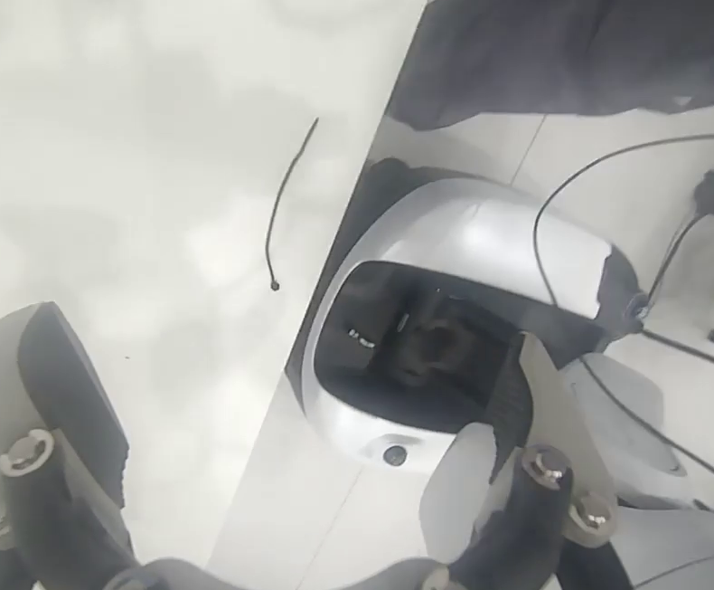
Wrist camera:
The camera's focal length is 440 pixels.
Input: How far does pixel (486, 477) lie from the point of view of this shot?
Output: 396 mm
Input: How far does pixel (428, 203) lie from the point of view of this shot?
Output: 725 mm
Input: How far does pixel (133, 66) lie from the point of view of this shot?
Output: 181 mm
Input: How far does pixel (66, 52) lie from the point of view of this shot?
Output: 169 mm
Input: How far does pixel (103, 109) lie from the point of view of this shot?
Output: 183 mm
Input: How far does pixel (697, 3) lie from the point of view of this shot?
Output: 383 mm
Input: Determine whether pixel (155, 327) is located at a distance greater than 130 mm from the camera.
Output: yep
